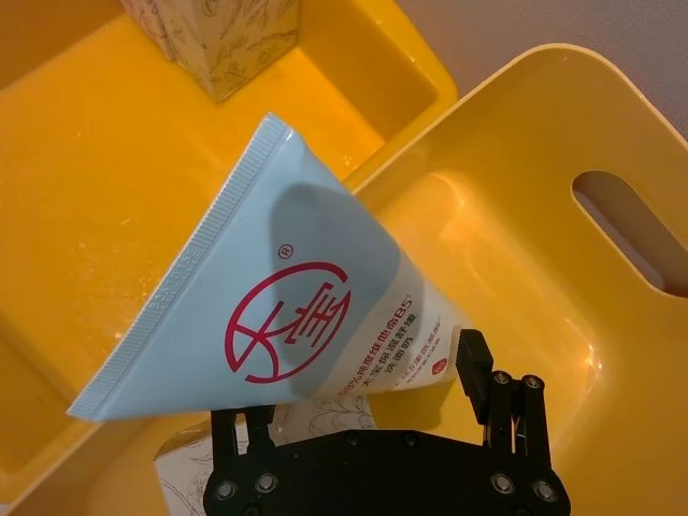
Seen from the camera, of the red round logo at column 285, row 312 and the spot at column 257, row 56 the further one is the spot at column 257, row 56.
Seen from the camera, of the spot at column 606, row 86 and the spot at column 436, row 189 the further one is the spot at column 436, row 189.
Seen from the camera, of the spot at column 102, row 311 and the spot at column 285, row 148 the further one is the spot at column 102, row 311.
